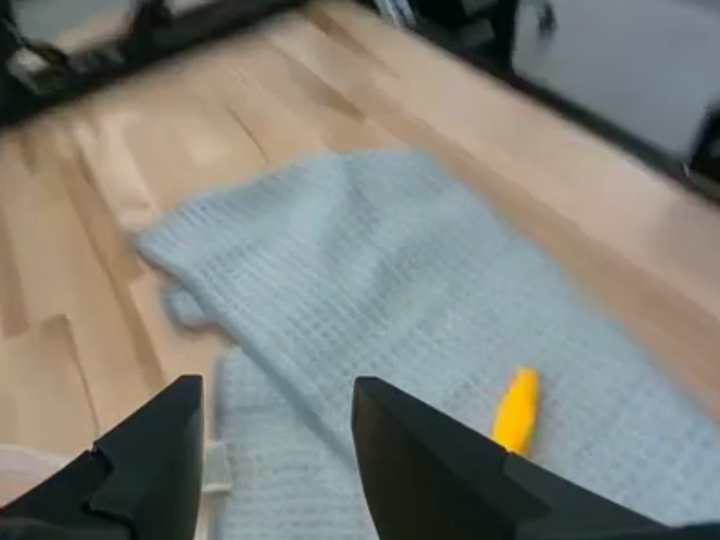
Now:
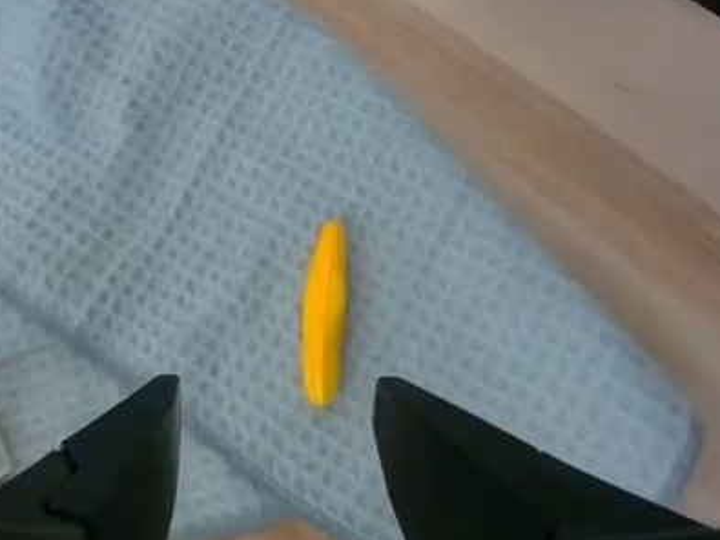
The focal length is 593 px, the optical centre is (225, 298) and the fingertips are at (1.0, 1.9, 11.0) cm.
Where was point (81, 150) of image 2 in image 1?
[341, 287]
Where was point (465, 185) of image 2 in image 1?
[646, 367]
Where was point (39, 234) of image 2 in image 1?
[300, 332]
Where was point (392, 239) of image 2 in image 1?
[577, 394]
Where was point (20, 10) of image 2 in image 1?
[317, 199]
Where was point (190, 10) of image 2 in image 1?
[439, 220]
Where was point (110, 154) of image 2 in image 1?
[361, 293]
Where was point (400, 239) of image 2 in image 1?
[584, 395]
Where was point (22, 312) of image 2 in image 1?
[268, 376]
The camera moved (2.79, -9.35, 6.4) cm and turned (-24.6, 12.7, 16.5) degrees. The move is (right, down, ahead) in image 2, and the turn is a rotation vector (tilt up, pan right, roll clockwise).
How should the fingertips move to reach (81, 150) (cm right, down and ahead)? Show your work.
Match in image 1: (341, 287)
Lens distortion: small
Without the rotation = (341, 287) rotated by (24.6, -12.7, -16.5) degrees = (165, 1)
Shift in y = 1 - 150 = -149 px
Pixels from centre = 1 - 298 = -297 px
Depth = (focal length × move down - pixels from centre × move ahead) / shift = (593 × (-9.35) - (-297) × 6.4) / (-149) = (-5544.55 - (-1900.8)) / (-149) = -3643.75 / (-149) = 24.5 cm
Right of the camera = (x - centre x) × depth / focal length = (81 - 225) × 24.5 / 593 = -5.9 cm
Down from the camera = (y - centre y) × depth / focal length = (150 - 298) × 24.5 / 593 = -6.1 cm
From the fingertips = (right, down, depth) - fingertips = (-5.9, -6.1, 24.5) - (1.0, 1.9, 11.0) = (-6.9, -8.0, 13.5) cm
Would closing now pinch that exact spot? no
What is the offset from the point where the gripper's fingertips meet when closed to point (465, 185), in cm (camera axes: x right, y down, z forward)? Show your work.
Match in image 1: (646, 367)
Lens distortion: small
Without the rotation = (646, 367) rotated by (24.6, -12.7, -16.5) degrees = (464, 13)
Shift in y = 13 - 185 = -172 px
Pixels from centre = 13 - 298 = -285 px
Depth = (focal length × move down - pixels from centre × move ahead) / shift = (593 × (-9.35) - (-285) × 6.4) / (-172) = (-5544.55 - (-1824)) / (-172) = -3720.55 / (-172) = 21.6 cm
Right of the camera = (x - centre x) × depth / focal length = (465 - 225) × 21.6 / 593 = 8.7 cm
Down from the camera = (y - centre y) × depth / focal length = (185 - 298) × 21.6 / 593 = -4.1 cm
From the fingertips = (right, down, depth) - fingertips = (8.7, -4.1, 21.6) - (1.0, 1.9, 11.0) = (7.7, -6.0, 10.6) cm
Would closing now pinch that exact spot? no
